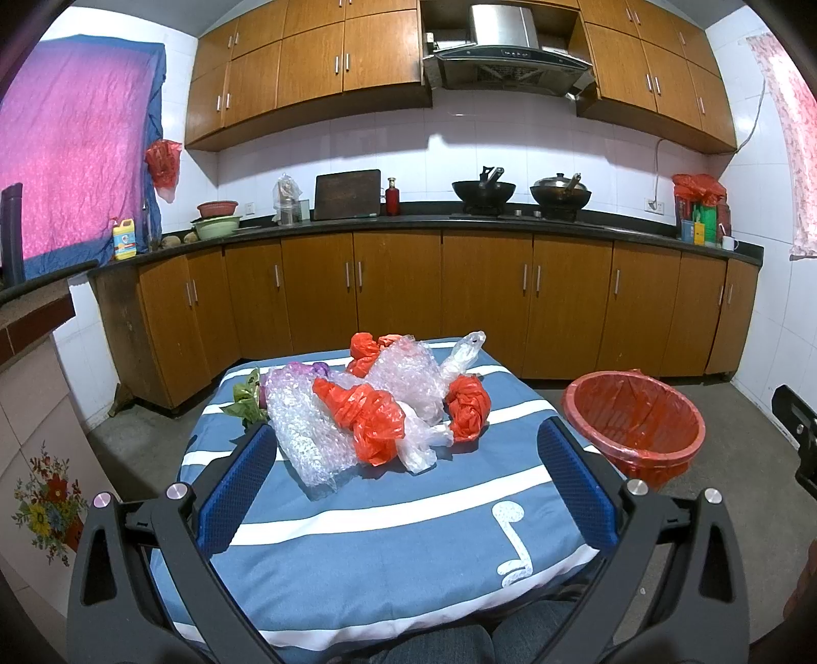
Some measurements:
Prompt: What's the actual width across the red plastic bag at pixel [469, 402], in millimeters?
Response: 57 millimeters

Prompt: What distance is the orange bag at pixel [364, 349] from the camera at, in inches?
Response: 19.4 inches

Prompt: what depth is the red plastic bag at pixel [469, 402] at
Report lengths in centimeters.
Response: 39.5 centimeters

